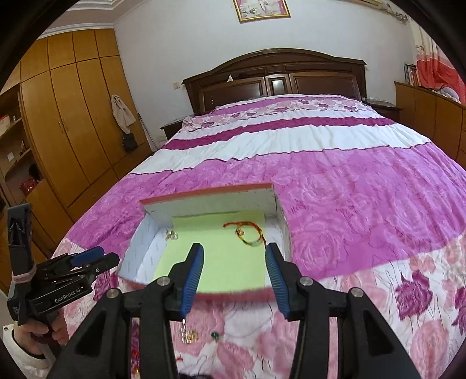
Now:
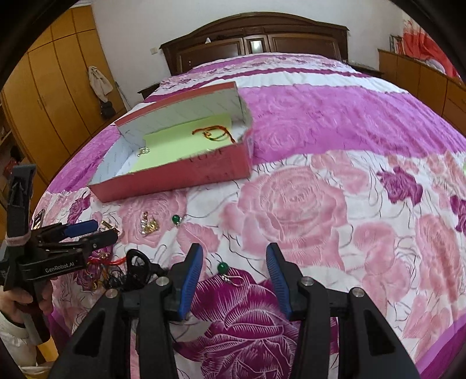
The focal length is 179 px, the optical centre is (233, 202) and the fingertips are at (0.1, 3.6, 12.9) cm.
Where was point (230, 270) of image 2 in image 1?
out of view
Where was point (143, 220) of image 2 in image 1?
[182, 328]
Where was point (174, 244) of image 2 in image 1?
[214, 358]
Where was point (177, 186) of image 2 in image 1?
[213, 297]
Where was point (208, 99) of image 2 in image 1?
[241, 196]
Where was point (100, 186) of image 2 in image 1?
[131, 281]
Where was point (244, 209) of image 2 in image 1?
[276, 335]
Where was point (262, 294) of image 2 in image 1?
out of view
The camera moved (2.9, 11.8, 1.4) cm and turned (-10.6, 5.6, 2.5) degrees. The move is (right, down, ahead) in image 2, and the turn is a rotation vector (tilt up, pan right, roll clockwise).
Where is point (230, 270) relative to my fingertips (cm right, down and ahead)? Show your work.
Same point in image 1: out of view, so can't triangulate
Estimated depth ≈ 14.2 cm
Right of the camera ≈ -0.3 cm
Down from the camera ≈ 5.6 cm
Offset = (right, down, depth) - fingertips = (-0.3, 5.6, 14.2) - (0.1, 3.6, 12.9) = (-0.4, 2.0, 1.3) cm
If I closed now, would that point be between the fingertips? no
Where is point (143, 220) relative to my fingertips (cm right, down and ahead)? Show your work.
Same point in image 1: (182, 328)
Lens distortion: too large to triangulate
Estimated depth ≈ 20.9 cm
Right of the camera ≈ -11.6 cm
Down from the camera ≈ 2.3 cm
Offset = (right, down, depth) - fingertips = (-11.6, 2.3, 20.9) - (0.1, 3.6, 12.9) = (-11.7, -1.3, 8.0) cm
If I closed now, would that point be between the fingertips? no
